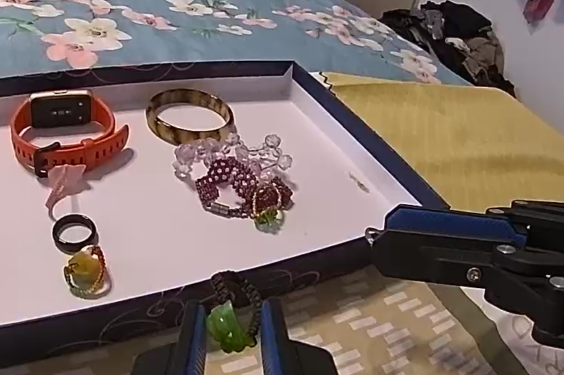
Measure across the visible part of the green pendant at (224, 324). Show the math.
True span ≈ 1.5 cm
Edge pixels: (214, 308), (240, 351)
Span in the image = √((240 - 214)² + (351 - 308)²) = 50 px
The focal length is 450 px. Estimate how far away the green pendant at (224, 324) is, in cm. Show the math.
Depth = focal length × true span / span in the image = 450 × 1.5 / 50 = 13.5 cm
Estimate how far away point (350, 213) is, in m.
0.273
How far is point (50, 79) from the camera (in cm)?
27.4
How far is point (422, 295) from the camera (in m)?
0.232
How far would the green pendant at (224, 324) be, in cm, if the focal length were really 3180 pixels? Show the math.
Depth = focal length × true span / span in the image = 3180 × 1.5 / 50 = 95.4 cm
